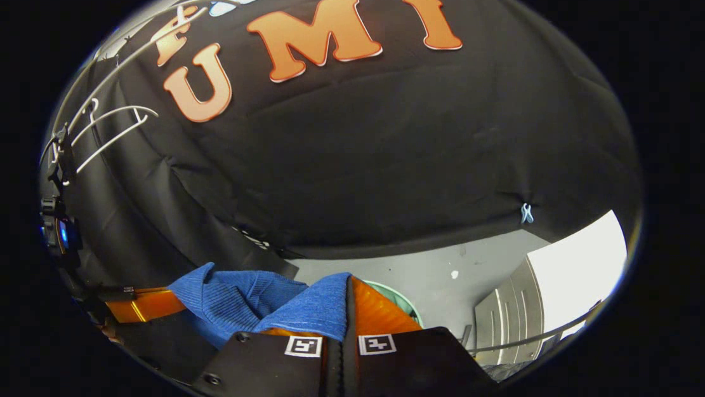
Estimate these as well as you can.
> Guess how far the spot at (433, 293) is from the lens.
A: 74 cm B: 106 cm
B
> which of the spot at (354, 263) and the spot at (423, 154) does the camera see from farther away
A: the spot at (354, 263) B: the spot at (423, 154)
A
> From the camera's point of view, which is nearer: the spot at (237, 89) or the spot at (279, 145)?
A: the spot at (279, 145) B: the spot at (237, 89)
B
